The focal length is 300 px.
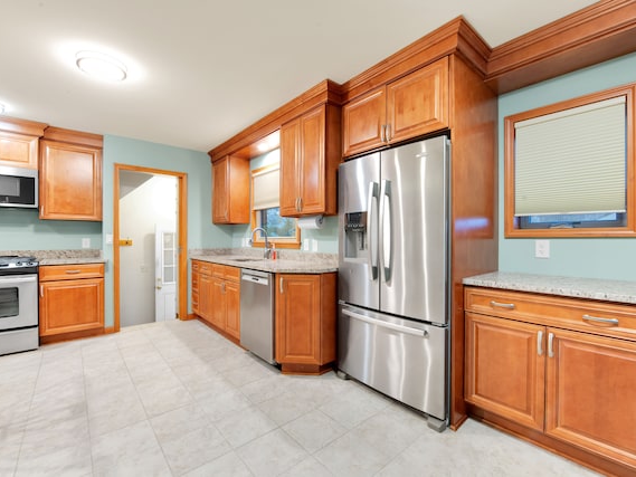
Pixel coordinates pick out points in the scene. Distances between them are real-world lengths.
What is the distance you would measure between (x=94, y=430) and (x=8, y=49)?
8.69 feet

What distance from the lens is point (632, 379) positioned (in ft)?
4.75

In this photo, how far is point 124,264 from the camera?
5.13m

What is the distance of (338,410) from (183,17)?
8.96ft

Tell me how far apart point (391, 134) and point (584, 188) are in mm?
1319

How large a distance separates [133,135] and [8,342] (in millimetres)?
2674

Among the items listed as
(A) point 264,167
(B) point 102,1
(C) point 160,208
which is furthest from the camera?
(C) point 160,208

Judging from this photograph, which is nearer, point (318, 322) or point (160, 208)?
point (318, 322)

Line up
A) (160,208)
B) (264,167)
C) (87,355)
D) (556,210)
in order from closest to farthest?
(556,210) < (87,355) < (264,167) < (160,208)

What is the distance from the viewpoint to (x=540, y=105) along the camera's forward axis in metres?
2.20

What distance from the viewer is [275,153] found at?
13.1ft

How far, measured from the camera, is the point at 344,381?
255 cm

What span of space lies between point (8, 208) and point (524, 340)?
5.29m

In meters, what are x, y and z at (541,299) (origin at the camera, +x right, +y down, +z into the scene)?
(1.24, 0.34, 1.71)

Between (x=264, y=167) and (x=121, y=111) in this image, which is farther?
(x=264, y=167)

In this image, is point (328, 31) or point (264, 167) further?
point (264, 167)

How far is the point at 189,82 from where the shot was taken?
259cm

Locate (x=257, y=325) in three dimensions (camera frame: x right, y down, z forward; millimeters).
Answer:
(-578, 833, 2885)

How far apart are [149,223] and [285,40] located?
14.9ft

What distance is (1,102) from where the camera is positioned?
114 inches

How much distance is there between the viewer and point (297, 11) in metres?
1.78

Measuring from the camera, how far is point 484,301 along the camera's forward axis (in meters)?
1.93

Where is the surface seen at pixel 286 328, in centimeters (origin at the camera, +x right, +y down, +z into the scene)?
(-28, 79, 265)
